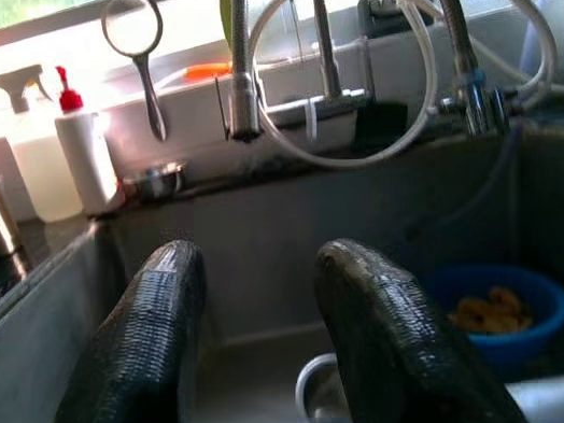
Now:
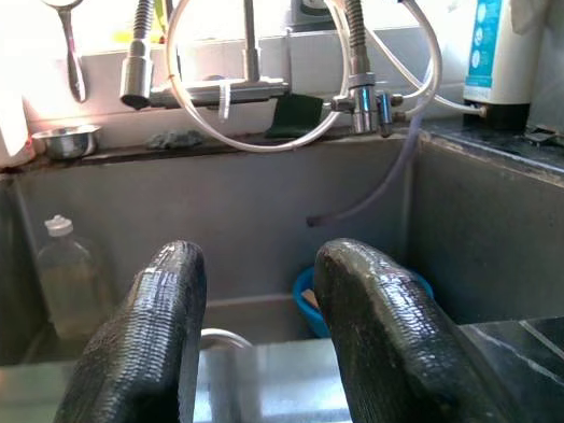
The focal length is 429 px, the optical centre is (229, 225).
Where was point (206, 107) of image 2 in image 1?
[287, 128]
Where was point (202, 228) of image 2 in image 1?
[297, 251]
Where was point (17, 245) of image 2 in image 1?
[121, 288]
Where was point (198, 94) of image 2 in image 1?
[280, 116]
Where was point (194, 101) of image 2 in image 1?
[277, 124]
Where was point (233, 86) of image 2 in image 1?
[317, 104]
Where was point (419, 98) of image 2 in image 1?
[531, 88]
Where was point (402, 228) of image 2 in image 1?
[512, 227]
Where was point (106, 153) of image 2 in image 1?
[193, 188]
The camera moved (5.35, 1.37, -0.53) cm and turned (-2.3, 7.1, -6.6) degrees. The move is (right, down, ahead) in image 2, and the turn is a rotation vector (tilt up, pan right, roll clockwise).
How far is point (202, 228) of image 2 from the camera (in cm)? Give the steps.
Same point in image 1: (297, 251)
Lens distortion: small
Corrected for the turn = (297, 251) rotated by (2.3, -7.1, 6.6) degrees = (241, 238)
Parallax in x = 241 − 202 = 39 px
Pixels from centre = 241 − 229 = 12 px
Depth = (focal length × move right − pixels from centre × move ahead) / parallax = (429 × 5.35 − 12 × (-0.53)) / 39 = (2295.15 − (-6.36)) / 39 = 2301.51 / 39 = 59.0 cm
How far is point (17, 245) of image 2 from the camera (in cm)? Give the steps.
Same point in image 1: (121, 288)
Lens distortion: small
Corrected for the turn = (121, 288) rotated by (2.3, -7.1, 6.6) degrees = (57, 256)
Parallax in x = 57 − 17 = 40 px
Pixels from centre = 57 − 229 = -172 px
Depth = (focal length × move right − pixels from centre × move ahead) / parallax = (429 × 5.35 − (-172) × (-0.53)) / 40 = (2295.15 − 91.16) / 40 = 2203.99 / 40 = 55.1 cm
